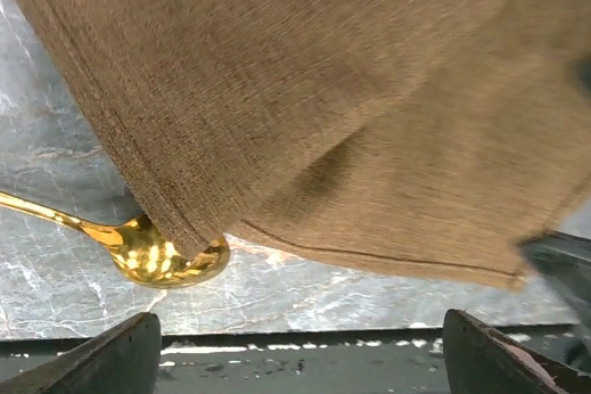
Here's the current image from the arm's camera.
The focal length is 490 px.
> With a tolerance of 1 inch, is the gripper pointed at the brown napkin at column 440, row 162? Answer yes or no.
No
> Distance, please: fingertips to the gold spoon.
Around 3.0 inches, I'd say.
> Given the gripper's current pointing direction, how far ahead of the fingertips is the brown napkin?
Estimated 4.3 inches.
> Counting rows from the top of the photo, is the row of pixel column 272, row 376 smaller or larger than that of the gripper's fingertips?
The row number is larger for pixel column 272, row 376.
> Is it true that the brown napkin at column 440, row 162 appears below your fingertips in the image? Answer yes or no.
No.
